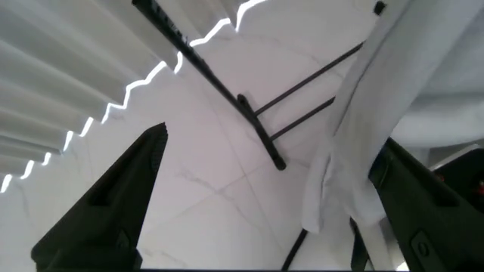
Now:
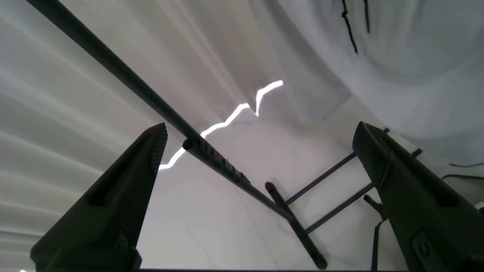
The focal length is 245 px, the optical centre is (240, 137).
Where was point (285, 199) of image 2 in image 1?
[254, 110]
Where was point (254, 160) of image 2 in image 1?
[230, 75]
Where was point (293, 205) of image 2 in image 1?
[261, 116]
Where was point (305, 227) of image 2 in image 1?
[270, 135]
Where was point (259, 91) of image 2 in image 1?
[241, 5]
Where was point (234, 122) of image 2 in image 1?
[213, 37]
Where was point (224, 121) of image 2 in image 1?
[203, 37]
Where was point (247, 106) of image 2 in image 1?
[228, 21]
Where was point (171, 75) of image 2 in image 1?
out of view
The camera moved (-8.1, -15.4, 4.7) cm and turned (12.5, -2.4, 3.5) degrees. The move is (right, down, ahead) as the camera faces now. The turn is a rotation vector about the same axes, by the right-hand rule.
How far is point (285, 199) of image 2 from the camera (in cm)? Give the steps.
In image 1: (254, 110)
Lens distortion: small
With the camera's turn undone = (254, 110) rotated by (-12.5, 2.4, -3.5) degrees = (264, 163)
Shift in y = 163 - 199 = -36 px
Pixels from centre = 163 - 137 = 26 px
Depth = (focal length · move down - pixels from centre · move ahead) / shift = (245 · (-15.4) - 26 · 4.7) / (-36) = (-3773 - 122.2) / (-36) = -3895.2 / (-36) = 108.2 cm
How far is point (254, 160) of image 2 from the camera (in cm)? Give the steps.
In image 1: (230, 75)
Lens distortion: small
With the camera's turn undone = (230, 75) rotated by (-12.5, 2.4, -3.5) degrees = (238, 130)
Shift in y = 130 - 160 = -30 px
Pixels from centre = 130 - 137 = -7 px
Depth = (focal length · move down - pixels from centre · move ahead) / shift = (245 · (-15.4) - (-7) · 4.7) / (-30) = (-3773 - (-32.9)) / (-30) = -3740.1 / (-30) = 124.7 cm
